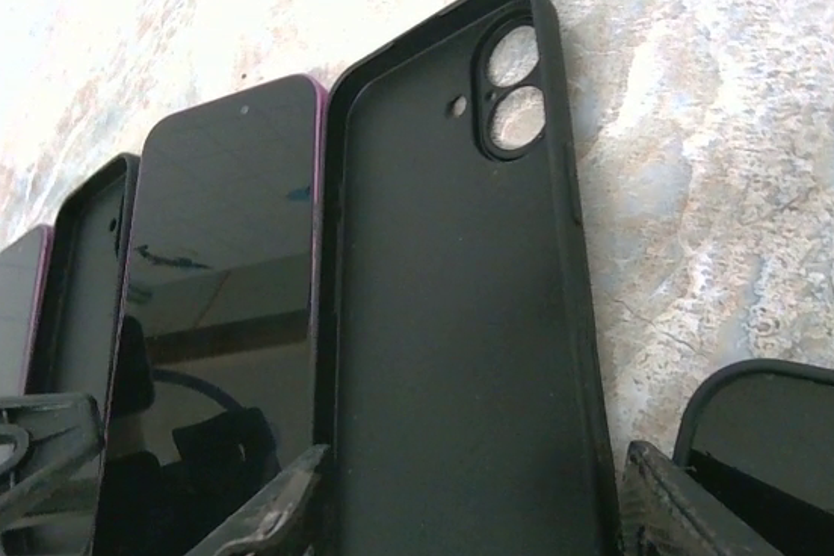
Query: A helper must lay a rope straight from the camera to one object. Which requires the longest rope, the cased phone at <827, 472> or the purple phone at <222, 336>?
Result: The purple phone
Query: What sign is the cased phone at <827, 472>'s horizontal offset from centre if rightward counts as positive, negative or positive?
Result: Positive
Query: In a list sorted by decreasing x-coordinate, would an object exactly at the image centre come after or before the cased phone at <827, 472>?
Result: After
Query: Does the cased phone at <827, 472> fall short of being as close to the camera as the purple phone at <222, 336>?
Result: No
